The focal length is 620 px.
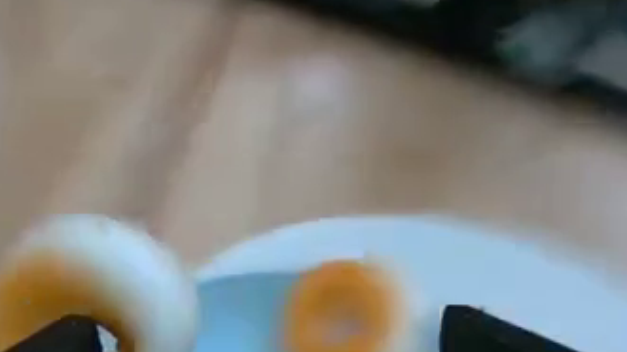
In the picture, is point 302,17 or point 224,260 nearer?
point 224,260

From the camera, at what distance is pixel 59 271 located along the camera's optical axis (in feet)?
0.34

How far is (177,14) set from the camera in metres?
0.42

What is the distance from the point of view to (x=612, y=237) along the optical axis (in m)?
0.39

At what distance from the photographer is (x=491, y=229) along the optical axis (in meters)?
0.34

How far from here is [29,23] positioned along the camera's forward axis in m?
0.34

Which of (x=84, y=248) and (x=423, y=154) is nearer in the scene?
(x=84, y=248)

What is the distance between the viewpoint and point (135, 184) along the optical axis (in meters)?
0.27

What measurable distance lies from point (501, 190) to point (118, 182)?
231 millimetres

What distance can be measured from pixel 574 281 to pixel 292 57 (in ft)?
0.72

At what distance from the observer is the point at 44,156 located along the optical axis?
0.26 m

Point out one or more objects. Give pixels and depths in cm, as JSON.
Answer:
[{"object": "tiny orange-and-white donut", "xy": [156, 307], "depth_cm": 10.4}, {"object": "orange donut", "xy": [343, 320], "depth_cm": 20.3}]

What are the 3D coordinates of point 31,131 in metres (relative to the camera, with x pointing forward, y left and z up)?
(0.268, 0.130, 0.021)

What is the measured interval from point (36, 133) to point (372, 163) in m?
0.18

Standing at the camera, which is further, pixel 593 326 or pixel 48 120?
pixel 593 326

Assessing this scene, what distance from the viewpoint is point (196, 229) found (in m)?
0.26

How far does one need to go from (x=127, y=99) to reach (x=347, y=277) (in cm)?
16.8

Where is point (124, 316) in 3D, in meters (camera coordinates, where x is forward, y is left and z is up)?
(0.102, 0.033, -0.025)
